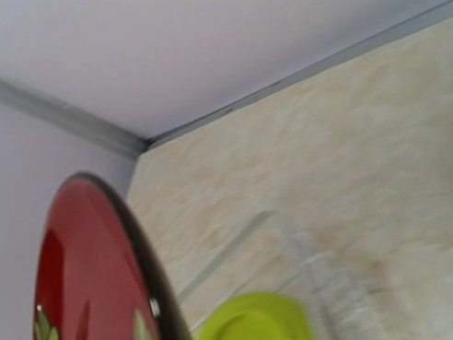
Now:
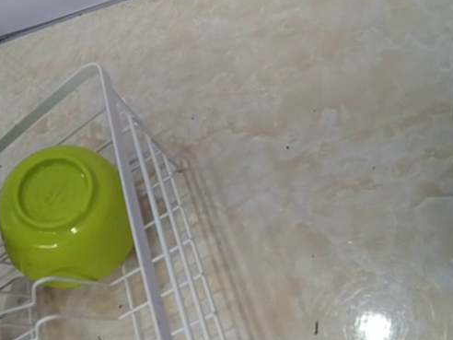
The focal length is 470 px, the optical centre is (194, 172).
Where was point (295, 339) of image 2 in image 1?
out of view
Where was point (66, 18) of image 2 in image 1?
[217, 116]
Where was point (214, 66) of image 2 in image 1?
[389, 165]
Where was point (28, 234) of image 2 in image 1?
out of view
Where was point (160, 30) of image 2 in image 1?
[320, 125]
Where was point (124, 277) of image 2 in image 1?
out of view
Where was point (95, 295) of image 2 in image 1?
out of view
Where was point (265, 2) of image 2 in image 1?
[431, 81]
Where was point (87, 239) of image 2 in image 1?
out of view
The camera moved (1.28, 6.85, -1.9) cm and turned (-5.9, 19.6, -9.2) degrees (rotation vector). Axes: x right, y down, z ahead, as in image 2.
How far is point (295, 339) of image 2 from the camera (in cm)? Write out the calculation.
Same point in image 1: out of view, so can't triangulate
Depth ≈ 28.3 cm
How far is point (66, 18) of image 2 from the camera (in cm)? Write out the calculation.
Same point in image 1: (217, 116)
Lens distortion: too large to triangulate
Depth ≈ 70.6 cm
